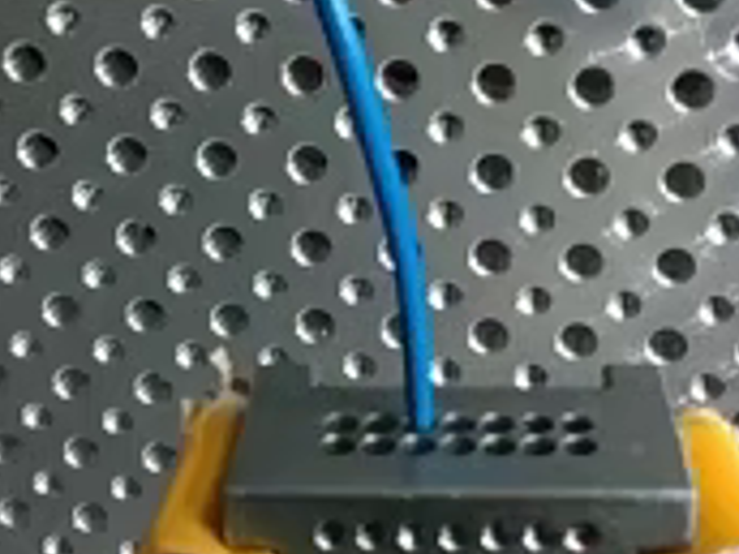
nearer the camera? the spot at column 427, row 508 or the spot at column 732, row 49
=> Should be the spot at column 427, row 508.
Which lies at the greater depth: the spot at column 100, row 521 or the spot at column 504, row 242?
=> The more distant is the spot at column 100, row 521.
Find the real distance, not the image one, between the spot at column 504, row 242 and the spot at column 732, row 49.
=> Around 2.5 inches, point to point.
Roughly how far is the spot at column 427, row 508 from the spot at column 388, row 53 in the actual scene?
=> It comes to 6.7 inches.
Depth estimate for the spot at column 496, row 100, please.
=> Somewhere near 10.6 inches.
